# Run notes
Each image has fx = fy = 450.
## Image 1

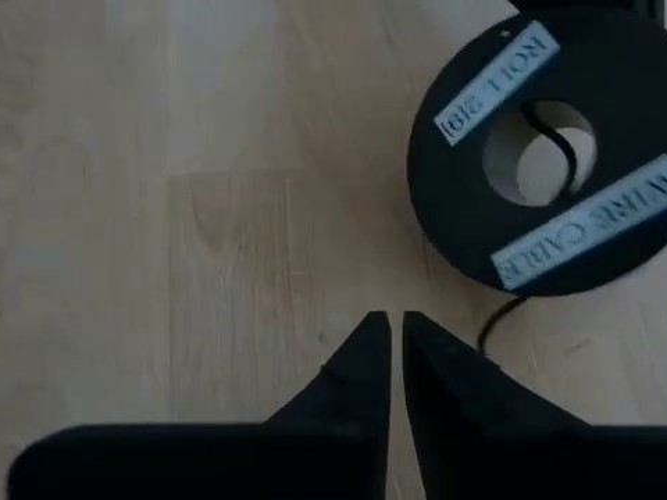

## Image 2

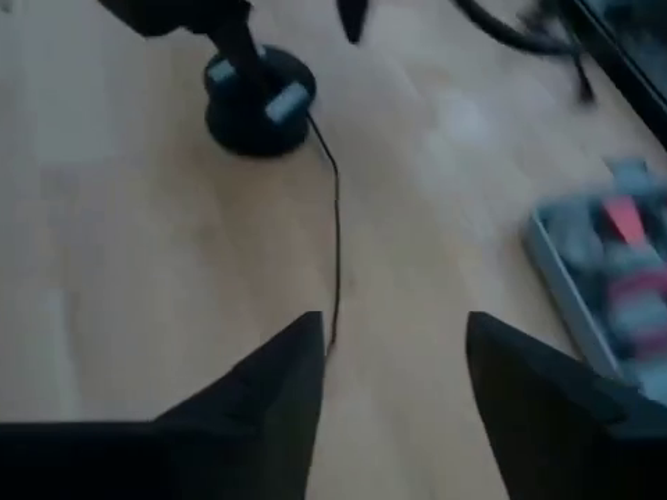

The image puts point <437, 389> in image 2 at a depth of 243 mm.
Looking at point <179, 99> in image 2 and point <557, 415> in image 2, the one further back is point <179, 99> in image 2.
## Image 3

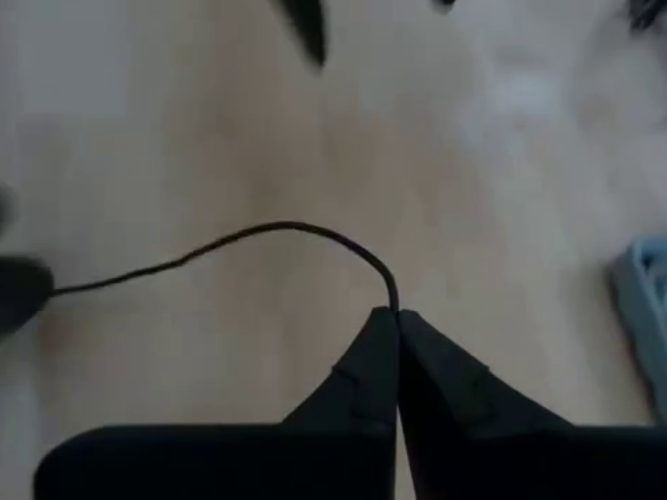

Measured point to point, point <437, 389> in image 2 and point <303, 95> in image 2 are 188 mm apart.
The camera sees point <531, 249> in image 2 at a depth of 290 mm.
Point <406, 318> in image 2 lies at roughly 259 mm from the camera.
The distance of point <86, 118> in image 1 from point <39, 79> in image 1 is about 24 mm.
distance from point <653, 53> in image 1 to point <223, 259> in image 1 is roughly 120 mm
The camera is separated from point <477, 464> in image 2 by 228 mm.
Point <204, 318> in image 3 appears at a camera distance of 184 mm.
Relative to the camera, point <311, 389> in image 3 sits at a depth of 184 mm.
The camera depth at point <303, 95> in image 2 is 276 mm.
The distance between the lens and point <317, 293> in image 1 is 132 mm.
